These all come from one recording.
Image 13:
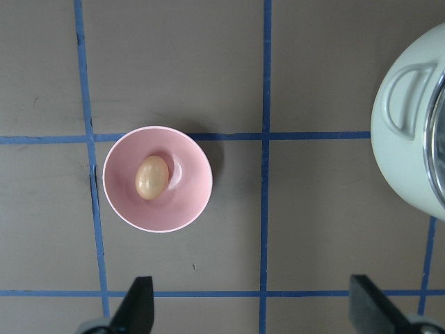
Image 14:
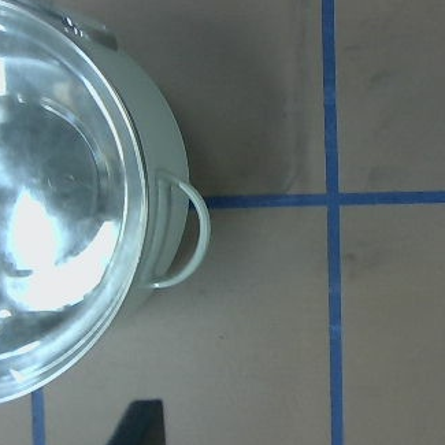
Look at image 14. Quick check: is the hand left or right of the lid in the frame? Right
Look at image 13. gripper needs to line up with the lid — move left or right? Right
